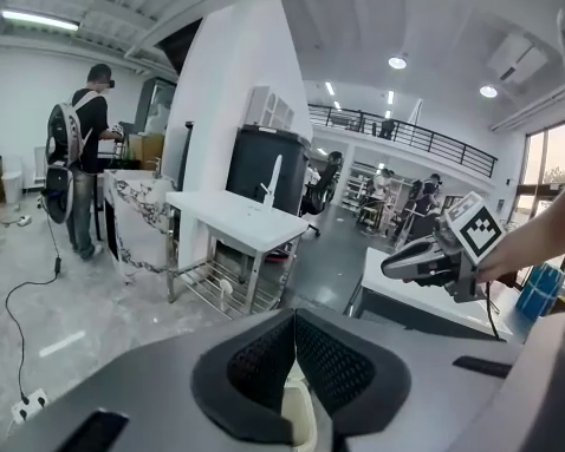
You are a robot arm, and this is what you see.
The spot at [441, 122] lies at roughly 15 ft from the camera.
The spot at [317, 120] appears at a camera distance of 21 ft.
Checking the spot at [411, 161] against the spot at [253, 209], the one with less depth is the spot at [253, 209].
From where the picture was taken, the spot at [382, 118] is about 18 ft away.
The camera sees the spot at [401, 74] at a depth of 14 ft.
